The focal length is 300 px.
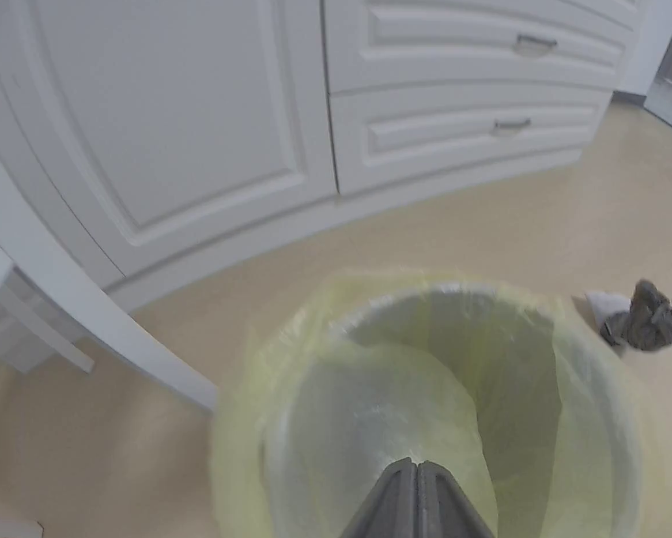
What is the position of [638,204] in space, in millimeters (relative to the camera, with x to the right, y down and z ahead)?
(872, -234, 594)

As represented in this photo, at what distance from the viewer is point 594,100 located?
54.6 centimetres

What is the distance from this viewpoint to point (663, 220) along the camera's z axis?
54.3cm

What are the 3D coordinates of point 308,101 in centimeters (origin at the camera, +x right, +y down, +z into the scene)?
(-4.8, -24.0, 41.6)

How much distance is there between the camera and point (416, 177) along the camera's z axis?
59.3 cm

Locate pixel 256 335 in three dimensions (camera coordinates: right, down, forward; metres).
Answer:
(-0.131, 0.103, 0.480)

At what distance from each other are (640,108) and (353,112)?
7.942 feet

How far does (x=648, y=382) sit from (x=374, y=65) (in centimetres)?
68.1

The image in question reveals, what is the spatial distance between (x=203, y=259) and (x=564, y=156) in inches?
37.76

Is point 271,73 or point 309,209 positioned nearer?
point 271,73

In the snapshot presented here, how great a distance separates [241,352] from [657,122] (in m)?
2.592

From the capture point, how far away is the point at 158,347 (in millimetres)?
223

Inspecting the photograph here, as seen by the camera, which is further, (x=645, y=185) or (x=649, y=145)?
(x=649, y=145)

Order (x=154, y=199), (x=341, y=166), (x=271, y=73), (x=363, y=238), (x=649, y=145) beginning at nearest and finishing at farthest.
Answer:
(x=271, y=73), (x=154, y=199), (x=341, y=166), (x=363, y=238), (x=649, y=145)

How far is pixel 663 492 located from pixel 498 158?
74.7 cm

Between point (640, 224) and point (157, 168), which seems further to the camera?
point (640, 224)

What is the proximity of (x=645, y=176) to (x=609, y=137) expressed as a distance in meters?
0.315

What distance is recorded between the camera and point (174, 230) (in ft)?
1.560

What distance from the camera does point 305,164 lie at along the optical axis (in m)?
0.488

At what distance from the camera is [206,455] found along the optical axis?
14.27 inches

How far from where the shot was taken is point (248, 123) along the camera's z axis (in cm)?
41.1

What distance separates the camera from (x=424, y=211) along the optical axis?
2.051ft

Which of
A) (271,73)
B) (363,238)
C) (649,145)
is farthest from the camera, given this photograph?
(649,145)
